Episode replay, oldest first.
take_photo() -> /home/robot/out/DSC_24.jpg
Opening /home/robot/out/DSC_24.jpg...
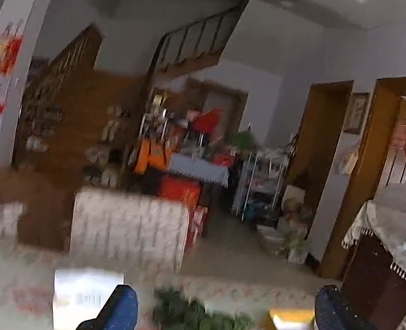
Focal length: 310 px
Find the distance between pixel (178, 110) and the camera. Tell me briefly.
Around 3.5 metres.

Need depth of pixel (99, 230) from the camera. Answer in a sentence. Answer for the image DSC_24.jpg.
It's 1.0 metres away.

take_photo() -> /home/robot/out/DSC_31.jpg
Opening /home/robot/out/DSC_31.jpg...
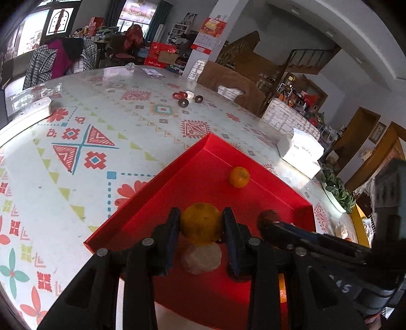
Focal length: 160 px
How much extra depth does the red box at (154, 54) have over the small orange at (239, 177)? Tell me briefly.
Estimated 1.7 metres.

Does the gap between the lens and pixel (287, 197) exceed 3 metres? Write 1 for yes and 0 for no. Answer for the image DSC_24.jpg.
1

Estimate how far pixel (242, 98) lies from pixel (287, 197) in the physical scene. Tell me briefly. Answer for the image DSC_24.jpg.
Just about 1.9 metres.

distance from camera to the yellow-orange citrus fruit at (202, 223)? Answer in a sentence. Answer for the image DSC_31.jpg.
Its depth is about 0.1 metres.

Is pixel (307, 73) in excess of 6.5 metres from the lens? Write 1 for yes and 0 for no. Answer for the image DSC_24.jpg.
0

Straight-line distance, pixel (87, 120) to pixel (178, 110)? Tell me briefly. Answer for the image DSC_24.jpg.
About 1.2 metres.

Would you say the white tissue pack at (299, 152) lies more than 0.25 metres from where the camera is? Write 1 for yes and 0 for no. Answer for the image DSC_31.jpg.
1

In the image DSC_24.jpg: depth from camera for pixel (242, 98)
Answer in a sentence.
The depth is 4.9 metres.

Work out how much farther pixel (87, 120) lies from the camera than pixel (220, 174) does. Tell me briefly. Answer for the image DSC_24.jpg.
0.7 metres, approximately.

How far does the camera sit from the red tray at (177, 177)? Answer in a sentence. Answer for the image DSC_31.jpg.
The camera is 0.2 metres from the red tray at (177, 177).

